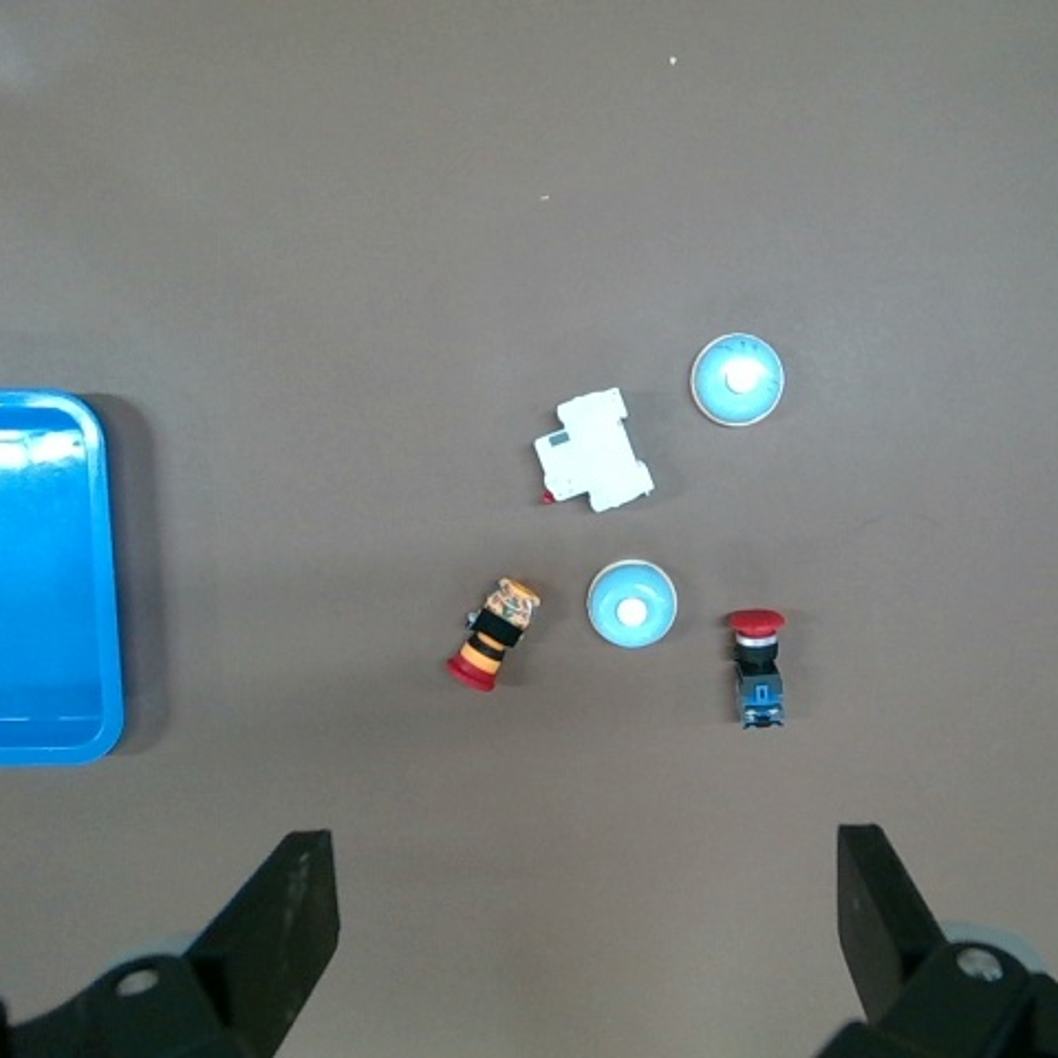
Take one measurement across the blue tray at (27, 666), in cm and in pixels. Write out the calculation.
Physical span ~ 26.1 cm
Edges: (27, 391), (27, 763)
Span in pixels = 763 - 391 = 372 px
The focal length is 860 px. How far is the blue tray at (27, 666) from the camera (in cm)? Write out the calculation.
Distance = focal length * physical span / span in pixels = 860 * 26.1 / 372 = 60.3 cm
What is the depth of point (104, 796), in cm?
63.4
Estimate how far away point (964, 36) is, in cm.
58.1
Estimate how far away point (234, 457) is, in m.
0.609
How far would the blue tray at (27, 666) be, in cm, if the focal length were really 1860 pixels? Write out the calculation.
Distance = focal length * physical span / span in pixels = 1860 * 26.1 / 372 = 130.5 cm
